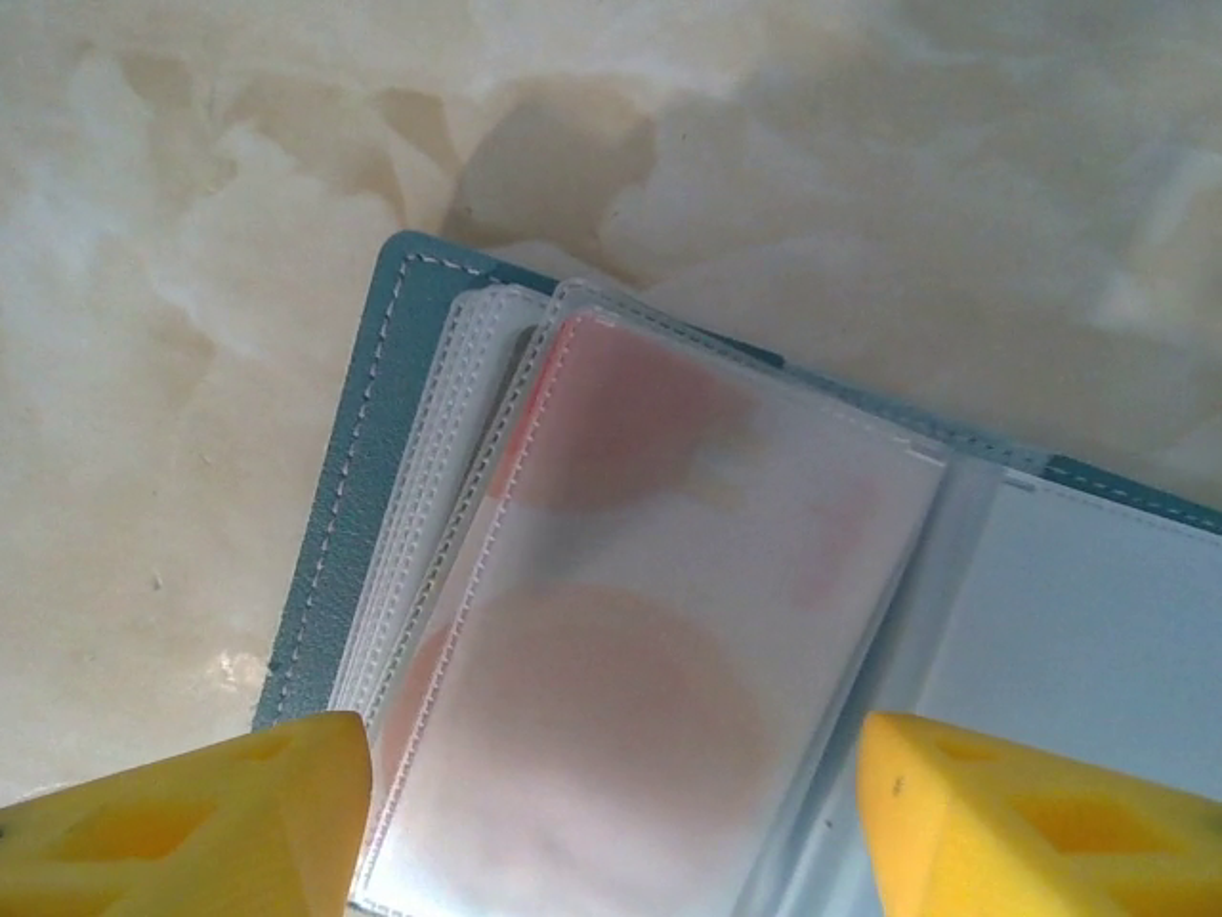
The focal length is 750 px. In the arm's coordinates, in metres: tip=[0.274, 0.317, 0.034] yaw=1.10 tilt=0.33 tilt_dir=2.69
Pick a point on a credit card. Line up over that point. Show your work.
Credit card: pixel (650, 612)
Where the gripper would land: (616, 702)
Offset right in the image ~ 0.006 m
Offset up in the image ~ 0.013 m
Image right, in the arm's axes = (cos(yaw), sin(yaw)) = (cos(1.10), sin(1.10)) = (0.454, 0.891)
Image up, in the arm's axes = (-sin(yaw), cos(yaw)) = (-0.891, 0.454)
Move = offset right * image right + offset up * image up = 0.006 * (0.454, 0.891) + 0.013 * (-0.891, 0.454) = (-0.009, 0.011) m
Goal = tip + move = (0.274, 0.317) + (-0.009, 0.011) = (0.265, 0.328) m
Distance to move = sqrt((-0.009)**2 + 0.011**2) = 0.014 m
Lined up before moving (within 0.02 m)? 0.014 < 0.02, so yes
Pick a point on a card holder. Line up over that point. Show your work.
Card holder: pixel (354, 497)
Where the gripper would land: (616, 702)
Offset right in the image ~ -0.038 m
Offset up in the image ~ 0.029 m
Image right, in the arm's axes = (cos(yaw), sin(yaw)) = (cos(1.10), sin(1.10)) = (0.454, 0.891)
Image up, in the arm's axes = (-sin(yaw), cos(yaw)) = (-0.891, 0.454)
Move = offset right * image right + offset up * image up = -0.038 * (0.454, 0.891) + 0.029 * (-0.891, 0.454) = (-0.043, -0.021) m
Goal = tip + move = (0.274, 0.317) + (-0.043, -0.021) = (0.231, 0.296) m
Distance to move = sqrt((-0.043)**2 + (-0.021)**2) = 0.048 m
Lined up before moving (within 0.02 m)? 0.048 >= 0.02, so no
